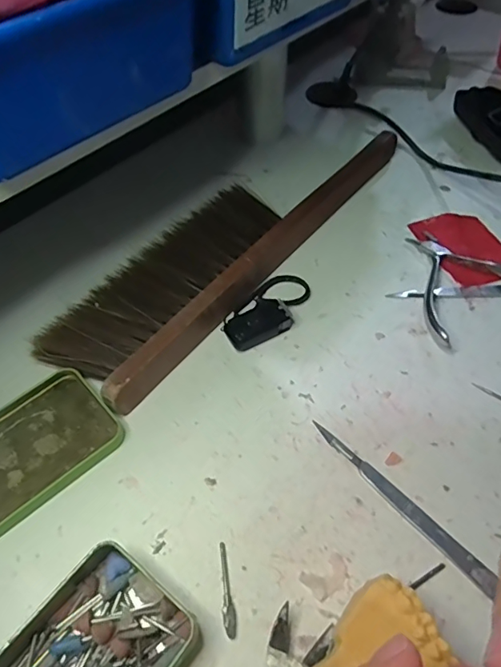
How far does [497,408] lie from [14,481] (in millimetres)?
300

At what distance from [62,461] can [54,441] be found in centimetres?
1.5

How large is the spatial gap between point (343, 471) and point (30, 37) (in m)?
0.264

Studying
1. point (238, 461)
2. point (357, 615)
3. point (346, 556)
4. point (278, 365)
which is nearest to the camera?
point (357, 615)

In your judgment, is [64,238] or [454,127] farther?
[454,127]

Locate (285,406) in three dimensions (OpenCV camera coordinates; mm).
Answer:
(23, 47, 317)

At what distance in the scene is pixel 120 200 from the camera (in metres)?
0.478

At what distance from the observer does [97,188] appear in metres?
0.466

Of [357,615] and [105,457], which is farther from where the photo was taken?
[105,457]

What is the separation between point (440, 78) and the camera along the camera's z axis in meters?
0.582

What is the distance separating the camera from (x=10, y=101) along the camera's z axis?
212 millimetres

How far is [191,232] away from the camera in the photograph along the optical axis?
39.7cm

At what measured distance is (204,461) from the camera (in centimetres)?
29.5

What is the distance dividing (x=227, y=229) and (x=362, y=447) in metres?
0.201

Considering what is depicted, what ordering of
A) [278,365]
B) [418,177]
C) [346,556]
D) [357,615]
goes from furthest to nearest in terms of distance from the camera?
[418,177], [278,365], [346,556], [357,615]

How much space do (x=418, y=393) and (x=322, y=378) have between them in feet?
0.206

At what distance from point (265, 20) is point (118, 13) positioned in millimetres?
112

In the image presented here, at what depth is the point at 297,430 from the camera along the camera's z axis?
307mm

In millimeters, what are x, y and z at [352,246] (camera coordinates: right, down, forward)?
(86, -73, 413)

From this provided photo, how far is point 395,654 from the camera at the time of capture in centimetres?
14.3

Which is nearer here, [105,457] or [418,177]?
[105,457]

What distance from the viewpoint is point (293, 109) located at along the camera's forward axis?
1.784 feet

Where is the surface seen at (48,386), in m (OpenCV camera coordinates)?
(-0.136, 0.036, 0.330)
